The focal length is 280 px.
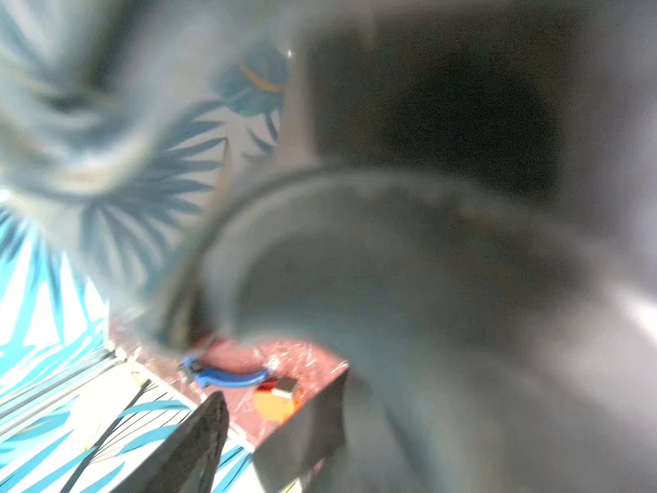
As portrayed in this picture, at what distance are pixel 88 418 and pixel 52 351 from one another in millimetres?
113

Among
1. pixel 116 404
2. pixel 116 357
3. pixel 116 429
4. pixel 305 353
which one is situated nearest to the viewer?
pixel 305 353

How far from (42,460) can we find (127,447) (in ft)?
0.311

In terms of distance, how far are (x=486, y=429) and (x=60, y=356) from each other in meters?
0.622

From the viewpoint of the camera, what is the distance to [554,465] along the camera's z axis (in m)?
0.068

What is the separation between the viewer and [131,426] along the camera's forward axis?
46.5cm

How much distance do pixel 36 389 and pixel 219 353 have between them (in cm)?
31.2

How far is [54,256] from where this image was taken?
1.313 feet

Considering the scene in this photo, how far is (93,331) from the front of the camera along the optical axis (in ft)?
1.629

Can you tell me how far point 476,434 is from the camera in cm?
7.7

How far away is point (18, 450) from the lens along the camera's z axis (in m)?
0.405

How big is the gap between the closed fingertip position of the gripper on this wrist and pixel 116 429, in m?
0.541

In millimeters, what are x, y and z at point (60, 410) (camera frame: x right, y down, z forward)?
(-421, 241, 458)

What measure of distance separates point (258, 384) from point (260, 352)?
0.129 feet

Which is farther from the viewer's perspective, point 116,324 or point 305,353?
point 116,324

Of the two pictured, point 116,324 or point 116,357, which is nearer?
point 116,324

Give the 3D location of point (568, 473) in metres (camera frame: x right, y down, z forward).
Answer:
(0.061, 0.054, 0.067)

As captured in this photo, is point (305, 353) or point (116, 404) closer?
point (305, 353)

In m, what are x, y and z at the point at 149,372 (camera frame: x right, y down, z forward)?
(-0.287, 0.190, 0.461)

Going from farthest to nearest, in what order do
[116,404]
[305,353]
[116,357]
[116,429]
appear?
[116,357], [116,404], [116,429], [305,353]

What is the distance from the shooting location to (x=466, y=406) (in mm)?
83

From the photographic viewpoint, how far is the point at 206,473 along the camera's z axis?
84mm

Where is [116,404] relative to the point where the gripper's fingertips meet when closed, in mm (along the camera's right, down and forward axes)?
(-361, 200, 391)

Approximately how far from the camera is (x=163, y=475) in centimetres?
6.5

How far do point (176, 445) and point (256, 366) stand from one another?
12.07 inches
